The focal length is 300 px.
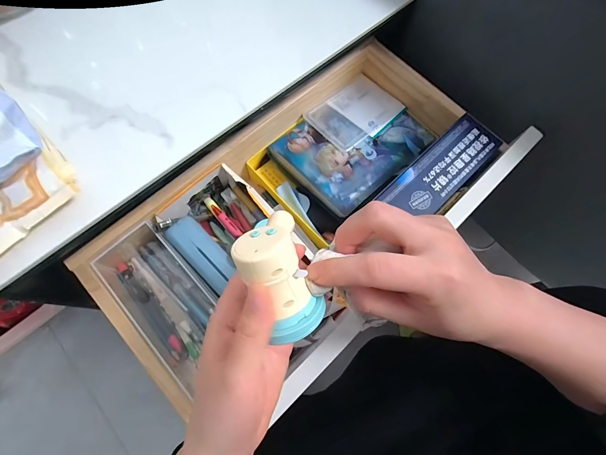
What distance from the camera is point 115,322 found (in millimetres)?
309

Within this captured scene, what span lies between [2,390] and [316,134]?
0.81 metres

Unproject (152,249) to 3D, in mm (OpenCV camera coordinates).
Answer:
(-188, 28, 379)

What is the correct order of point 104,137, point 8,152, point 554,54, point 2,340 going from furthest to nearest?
point 2,340, point 554,54, point 104,137, point 8,152

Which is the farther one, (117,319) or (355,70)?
(355,70)

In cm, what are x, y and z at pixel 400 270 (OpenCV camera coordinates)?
(5.2, 2.3, 16.0)

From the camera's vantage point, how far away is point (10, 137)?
0.25 meters

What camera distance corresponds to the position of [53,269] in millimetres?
305

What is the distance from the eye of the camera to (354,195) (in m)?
0.39

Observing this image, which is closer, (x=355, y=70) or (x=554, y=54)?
(x=554, y=54)

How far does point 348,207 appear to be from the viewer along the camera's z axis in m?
0.39

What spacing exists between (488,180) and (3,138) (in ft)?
2.06

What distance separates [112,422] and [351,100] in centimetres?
77.5

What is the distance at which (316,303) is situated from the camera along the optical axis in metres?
0.19

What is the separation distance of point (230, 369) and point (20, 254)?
0.767 feet

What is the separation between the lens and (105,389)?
0.64m

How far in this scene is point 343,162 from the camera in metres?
0.41

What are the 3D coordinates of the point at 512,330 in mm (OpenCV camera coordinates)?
(129, 63, 186)

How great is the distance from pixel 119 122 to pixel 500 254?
772mm

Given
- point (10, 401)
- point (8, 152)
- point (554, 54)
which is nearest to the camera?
point (8, 152)

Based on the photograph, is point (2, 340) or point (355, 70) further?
point (2, 340)

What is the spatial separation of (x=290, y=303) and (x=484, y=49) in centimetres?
38.5

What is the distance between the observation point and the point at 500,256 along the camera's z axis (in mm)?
703
